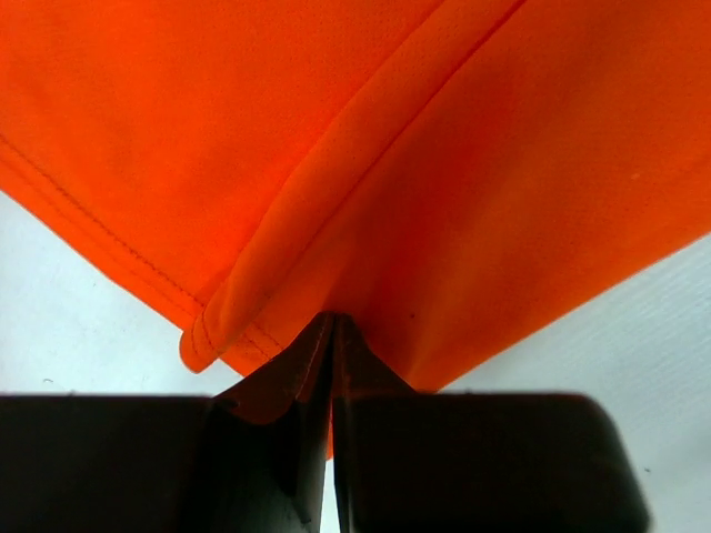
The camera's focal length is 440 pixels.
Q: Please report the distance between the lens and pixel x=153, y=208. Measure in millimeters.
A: 143
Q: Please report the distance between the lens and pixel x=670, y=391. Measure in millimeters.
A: 141
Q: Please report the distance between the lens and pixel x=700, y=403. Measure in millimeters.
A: 141
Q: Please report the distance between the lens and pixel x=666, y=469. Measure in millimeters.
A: 156
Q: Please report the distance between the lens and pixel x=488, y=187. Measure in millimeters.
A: 120
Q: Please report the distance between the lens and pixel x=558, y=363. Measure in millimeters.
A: 144
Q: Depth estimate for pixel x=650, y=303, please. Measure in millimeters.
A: 128
